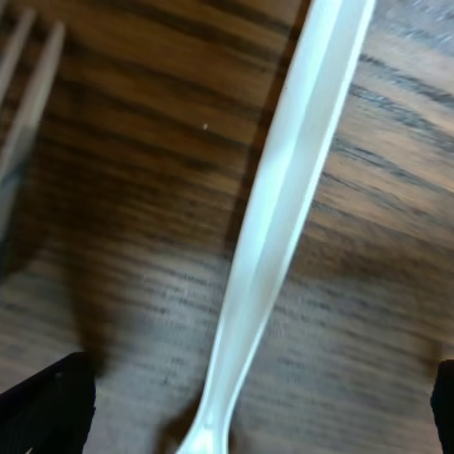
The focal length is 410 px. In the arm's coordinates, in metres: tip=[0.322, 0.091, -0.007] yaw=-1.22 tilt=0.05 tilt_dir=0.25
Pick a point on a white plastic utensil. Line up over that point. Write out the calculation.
White plastic utensil: pixel (336, 24)
Where the gripper would land: (262, 366)
Offset right in the image ≈ 0.012 m
Offset up in the image ≈ 0.073 m
Image right, in the arm's axes = (cos(yaw), sin(yaw)) = (cos(-1.22), sin(-1.22)) = (0.344, -0.939)
Image up, in the arm's axes = (-sin(yaw), cos(yaw)) = (0.939, 0.344)
Move = offset right · image right + offset up · image up = 0.012 · (0.344, -0.939) + 0.073 · (0.939, 0.344) = (0.073, 0.014) m
Goal = tip + move = (0.322, 0.091) + (0.073, 0.014) = (0.395, 0.105) m
Distance to move = √(0.073² + 0.014²) = 0.074 m
Lined up before moving (within 0.02 m)? 0.074 ≥ 0.02, so no
